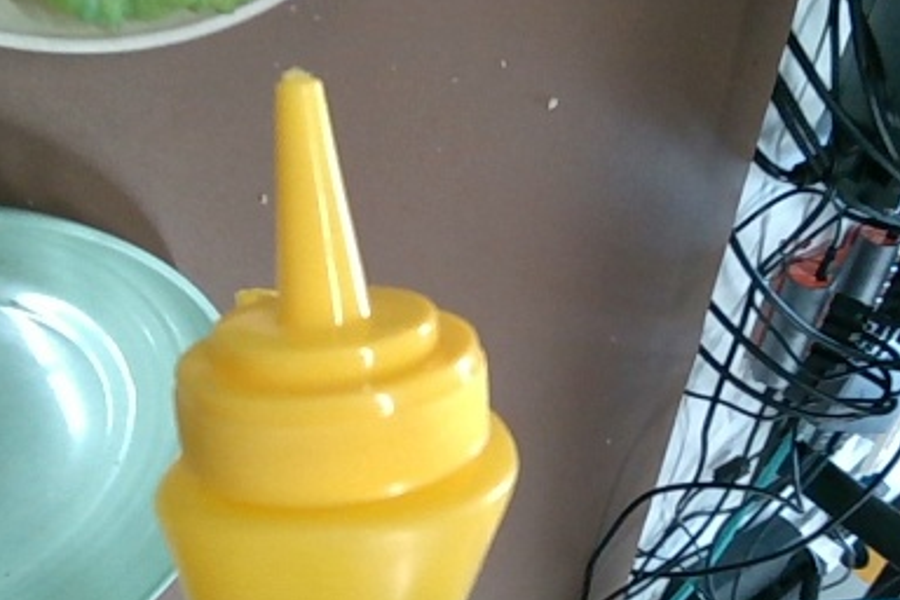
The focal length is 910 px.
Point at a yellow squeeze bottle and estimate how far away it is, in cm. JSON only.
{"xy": [333, 498], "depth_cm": 9.6}
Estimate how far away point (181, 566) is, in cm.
10.1
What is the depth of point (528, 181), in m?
0.377
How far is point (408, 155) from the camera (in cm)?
32.6
